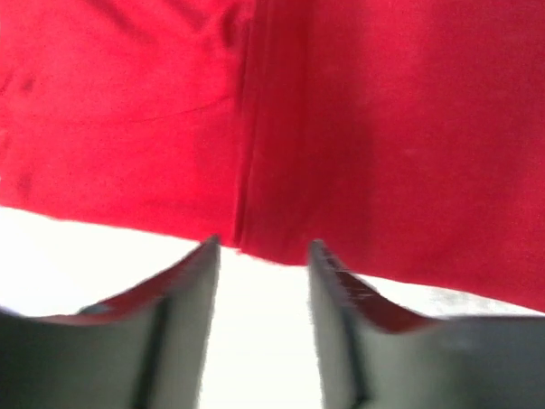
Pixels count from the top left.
(1) Now find how far the point at (325, 288) is from the red cloth near (397, 123). Give it in cm.
Solution: Approximately 8.9 centimeters
(2) Measure the point at (408, 319) to the point at (389, 321), straight line. Give it in cm.
Solution: Approximately 0.4 centimeters
(3) If you stretched a string from the point at (23, 170) straight to the point at (425, 76), how long would it be (cm)?
Solution: Approximately 29.3 centimeters
